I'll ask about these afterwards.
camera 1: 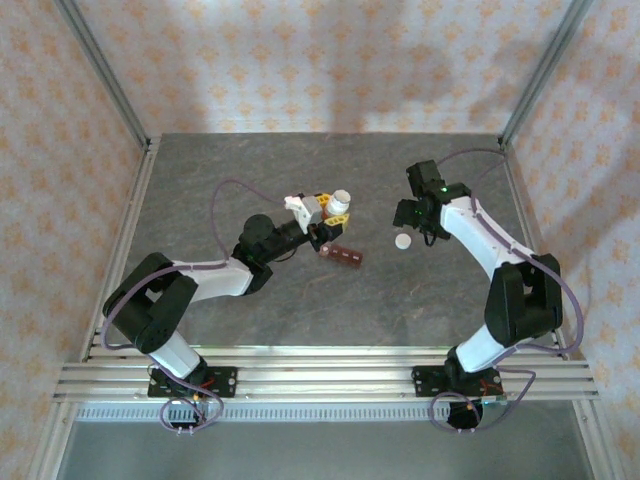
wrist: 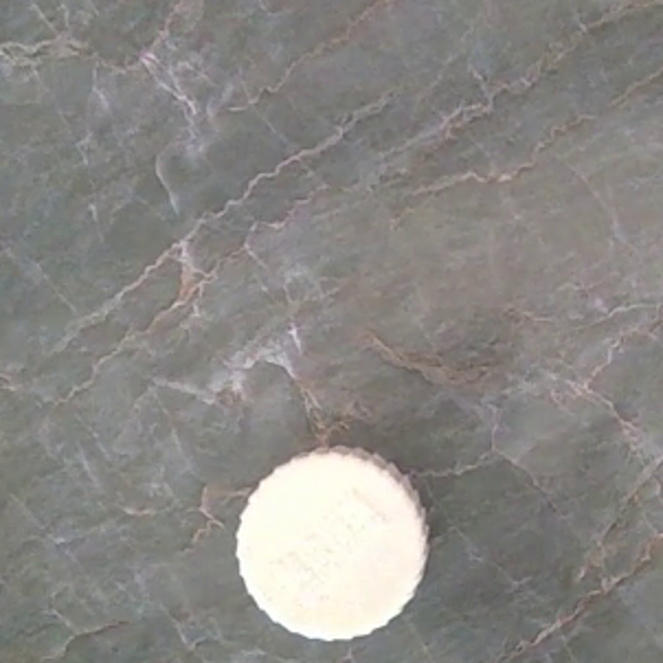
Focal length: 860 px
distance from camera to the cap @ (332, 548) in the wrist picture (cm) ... 18.5
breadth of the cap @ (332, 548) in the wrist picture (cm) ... 4.2
